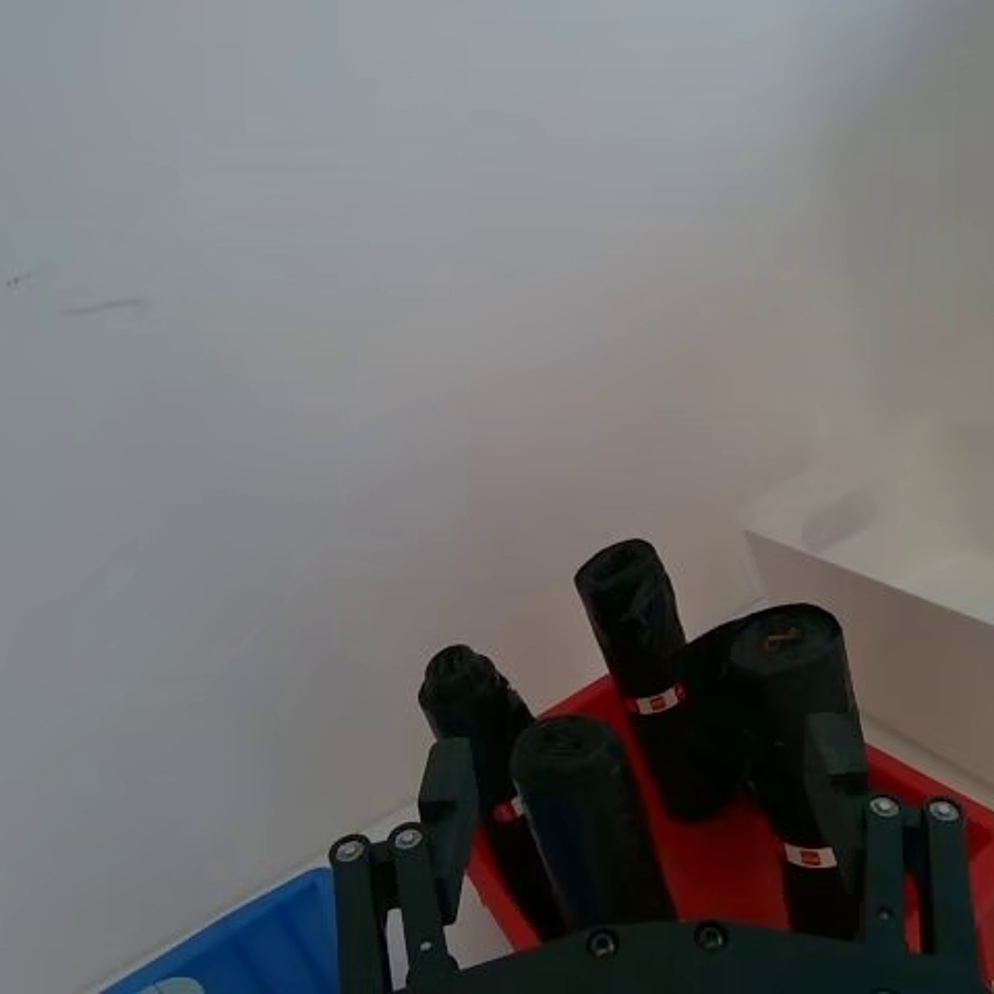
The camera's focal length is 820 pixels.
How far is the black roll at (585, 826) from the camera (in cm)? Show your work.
Actual size ≈ 3.8 cm
Endpoints: (538, 843), (642, 807)
Apparent size = √((642 − 538)² + (843 − 807)²) = 110 px
Distance from the camera = focal length × actual size / apparent size = 820 × 3.8 / 110 = 28.3 cm
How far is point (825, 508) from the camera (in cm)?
58.1
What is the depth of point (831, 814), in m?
0.160
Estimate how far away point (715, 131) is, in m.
0.571
